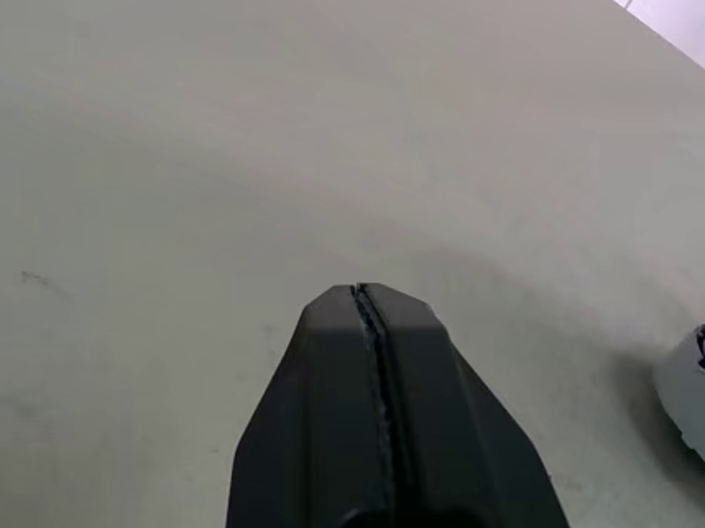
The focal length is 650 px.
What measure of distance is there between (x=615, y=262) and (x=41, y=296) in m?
0.298

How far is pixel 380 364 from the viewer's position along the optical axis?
74 millimetres

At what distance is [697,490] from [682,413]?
1.32 inches

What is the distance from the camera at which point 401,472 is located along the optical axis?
6.3 centimetres

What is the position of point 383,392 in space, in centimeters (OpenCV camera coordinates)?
(0.3, 1.4, 7.1)

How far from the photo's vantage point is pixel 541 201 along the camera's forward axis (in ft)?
1.288

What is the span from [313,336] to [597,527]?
202mm

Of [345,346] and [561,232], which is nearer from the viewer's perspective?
[345,346]

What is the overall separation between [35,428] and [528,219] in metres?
0.278

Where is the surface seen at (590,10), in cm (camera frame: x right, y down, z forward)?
(29.4, -31.3, 82.0)

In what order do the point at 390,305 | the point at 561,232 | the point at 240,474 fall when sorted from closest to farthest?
the point at 240,474 → the point at 390,305 → the point at 561,232

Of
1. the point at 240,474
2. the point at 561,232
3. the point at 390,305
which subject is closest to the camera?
the point at 240,474

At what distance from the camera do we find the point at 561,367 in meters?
0.288

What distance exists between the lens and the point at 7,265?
0.213m

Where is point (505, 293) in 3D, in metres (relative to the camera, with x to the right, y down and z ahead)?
(0.071, 0.014, 0.310)

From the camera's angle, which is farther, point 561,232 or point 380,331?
point 561,232

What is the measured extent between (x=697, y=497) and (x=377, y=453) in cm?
24.9

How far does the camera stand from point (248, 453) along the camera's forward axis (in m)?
0.065

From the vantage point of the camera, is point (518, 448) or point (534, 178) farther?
point (534, 178)

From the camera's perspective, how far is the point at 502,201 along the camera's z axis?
0.373 metres

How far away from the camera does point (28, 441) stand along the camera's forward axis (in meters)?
0.174

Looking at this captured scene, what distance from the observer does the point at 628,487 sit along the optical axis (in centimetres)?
25.4

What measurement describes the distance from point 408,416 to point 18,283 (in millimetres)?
186
